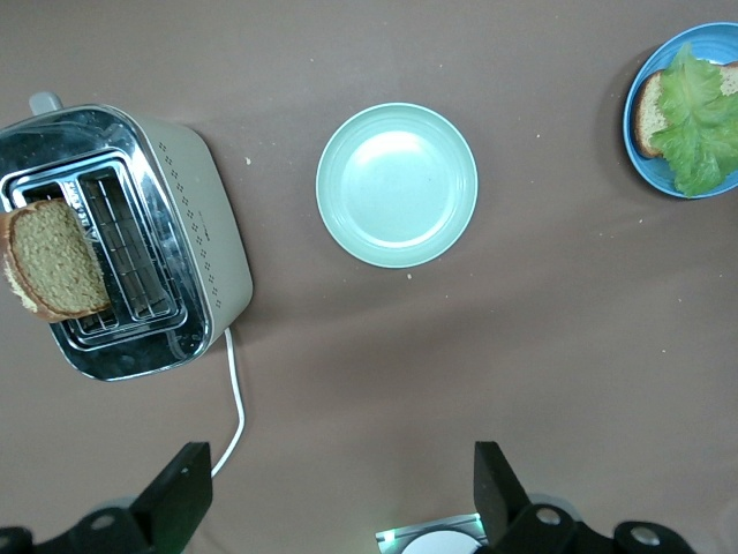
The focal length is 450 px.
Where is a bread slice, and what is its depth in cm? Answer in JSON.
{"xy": [50, 264], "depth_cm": 38.2}
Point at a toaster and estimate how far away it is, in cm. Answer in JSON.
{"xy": [136, 176], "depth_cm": 39.0}
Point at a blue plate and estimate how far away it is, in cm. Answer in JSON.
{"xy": [396, 184], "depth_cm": 56.5}
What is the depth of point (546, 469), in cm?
66.8
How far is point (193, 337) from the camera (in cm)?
42.7
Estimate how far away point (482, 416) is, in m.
0.648
